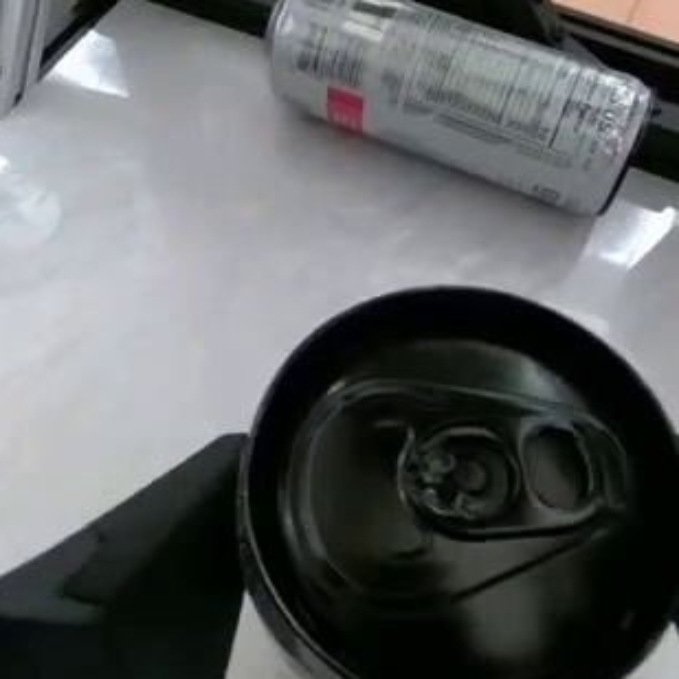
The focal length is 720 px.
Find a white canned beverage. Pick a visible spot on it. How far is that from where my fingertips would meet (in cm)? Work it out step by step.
Where the fingertips would meet: at (443, 481), depth: about 10.9 cm
White canned beverage: at (407, 73), depth: about 27.8 cm
Ahead = object depth - fingertip depth = 27.8 - 10.9 = 16.9 cm
Right of the fingertips: about 0.3 cm
Down from the fingertips: about -13.0 cm
Distance = sqrt(ahead^2 + right^2 + down^2) = sqrt(16.9^2 + 0.3^2 + (-13.0)^2) = 21.3 cm
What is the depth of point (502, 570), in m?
0.09
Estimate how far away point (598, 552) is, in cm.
8.9
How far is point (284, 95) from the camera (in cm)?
30.7
